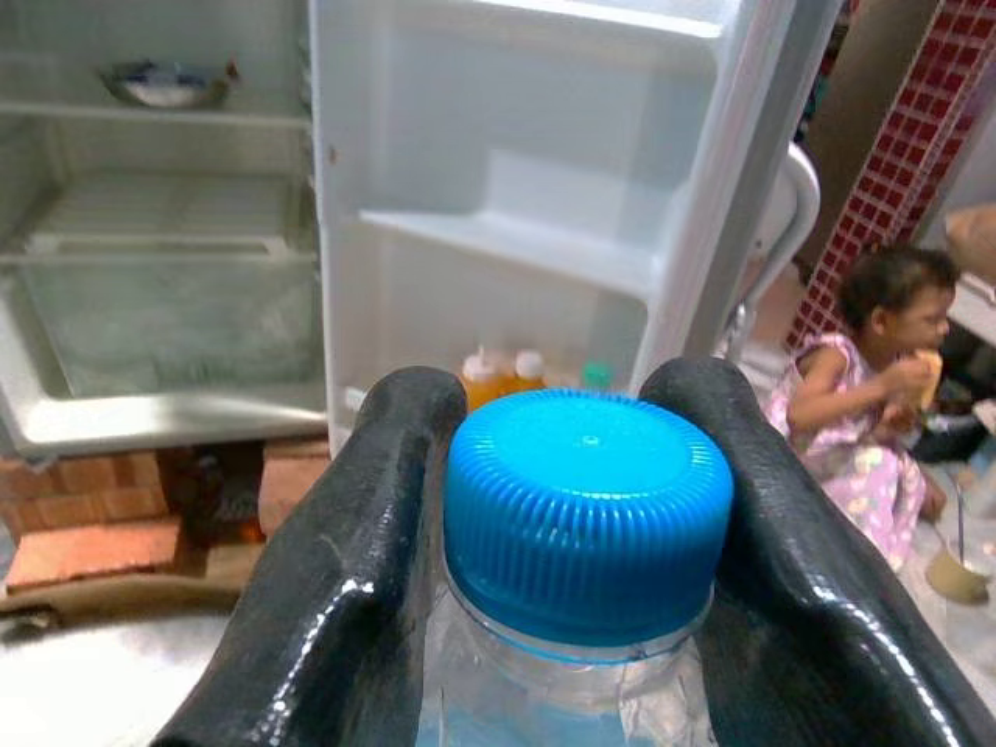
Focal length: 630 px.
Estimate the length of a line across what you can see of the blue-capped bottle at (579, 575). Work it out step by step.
Physical size ~ 2.9 cm
Edge pixels: (445, 565), (712, 585)
Size in the image = sqrt((712 - 445)**2 + (585 - 565)**2) = 268 px
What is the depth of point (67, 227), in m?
0.809
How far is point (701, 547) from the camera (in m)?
0.063
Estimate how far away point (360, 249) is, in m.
0.645
